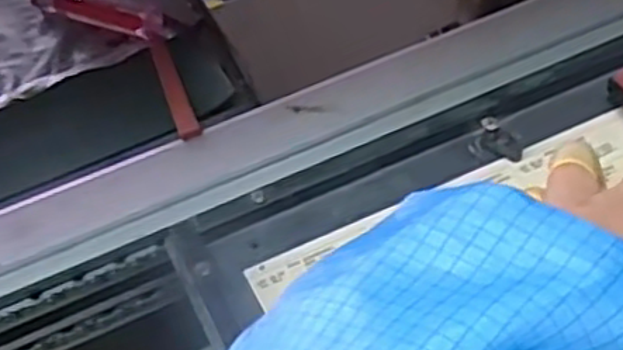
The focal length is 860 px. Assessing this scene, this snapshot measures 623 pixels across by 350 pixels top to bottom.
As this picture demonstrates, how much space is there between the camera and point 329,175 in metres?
0.388

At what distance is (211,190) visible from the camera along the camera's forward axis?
393 millimetres

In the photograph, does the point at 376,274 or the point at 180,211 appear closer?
the point at 376,274

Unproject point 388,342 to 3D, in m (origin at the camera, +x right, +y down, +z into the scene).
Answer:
(0.017, 0.037, 0.193)

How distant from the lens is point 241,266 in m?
0.366

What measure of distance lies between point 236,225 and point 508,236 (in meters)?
0.179

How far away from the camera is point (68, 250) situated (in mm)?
373

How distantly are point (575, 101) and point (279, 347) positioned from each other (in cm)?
25.4

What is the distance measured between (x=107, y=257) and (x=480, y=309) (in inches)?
8.74

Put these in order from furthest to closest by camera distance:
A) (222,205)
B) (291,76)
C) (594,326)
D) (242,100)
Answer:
(291,76), (242,100), (222,205), (594,326)

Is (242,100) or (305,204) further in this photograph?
(242,100)

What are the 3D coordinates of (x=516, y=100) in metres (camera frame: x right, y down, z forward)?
(0.098, -0.036, 0.414)

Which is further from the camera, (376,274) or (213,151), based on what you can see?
(213,151)

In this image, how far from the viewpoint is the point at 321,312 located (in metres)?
0.213

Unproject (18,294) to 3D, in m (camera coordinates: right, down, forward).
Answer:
(-0.126, 0.051, 0.365)

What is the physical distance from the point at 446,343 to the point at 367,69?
26.0 centimetres

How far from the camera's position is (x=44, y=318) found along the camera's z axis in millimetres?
371

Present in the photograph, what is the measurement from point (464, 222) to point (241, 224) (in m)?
0.169

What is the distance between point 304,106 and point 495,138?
0.299 ft

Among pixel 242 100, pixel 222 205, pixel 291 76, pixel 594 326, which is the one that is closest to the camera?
pixel 594 326

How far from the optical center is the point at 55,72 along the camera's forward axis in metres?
0.450

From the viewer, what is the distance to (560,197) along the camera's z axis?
319mm

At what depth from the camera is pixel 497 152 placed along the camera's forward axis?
0.397m
